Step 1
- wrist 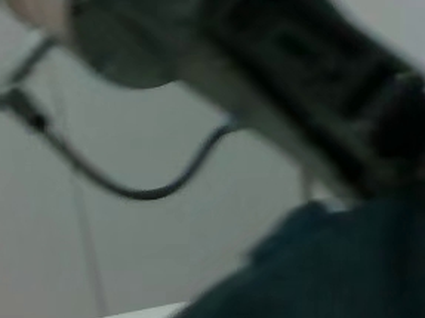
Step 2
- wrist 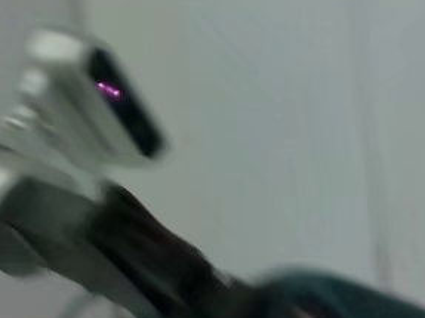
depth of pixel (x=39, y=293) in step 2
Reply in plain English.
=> It's roughly 4.5 feet from the lens.
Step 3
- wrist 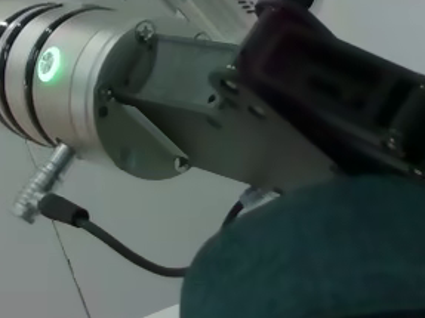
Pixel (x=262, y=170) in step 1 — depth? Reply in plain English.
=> I'd say 4.4 feet.
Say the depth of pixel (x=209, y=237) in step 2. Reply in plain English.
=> Its depth is about 3.3 feet.
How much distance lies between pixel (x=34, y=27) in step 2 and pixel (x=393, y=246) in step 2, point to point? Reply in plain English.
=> About 2.5 feet.
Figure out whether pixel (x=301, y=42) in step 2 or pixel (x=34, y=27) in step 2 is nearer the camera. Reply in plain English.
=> Closer: pixel (x=301, y=42) in step 2
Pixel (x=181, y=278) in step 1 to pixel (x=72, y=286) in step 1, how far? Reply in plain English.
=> approx 0.5 feet
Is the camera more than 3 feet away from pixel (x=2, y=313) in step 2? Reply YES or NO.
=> YES
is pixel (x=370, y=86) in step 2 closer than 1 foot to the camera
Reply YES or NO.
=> NO
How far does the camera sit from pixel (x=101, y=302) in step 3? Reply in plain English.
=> Roughly 4.4 feet from the viewpoint.
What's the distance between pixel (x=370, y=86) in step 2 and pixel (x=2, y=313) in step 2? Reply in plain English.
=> Close to 2.8 feet.
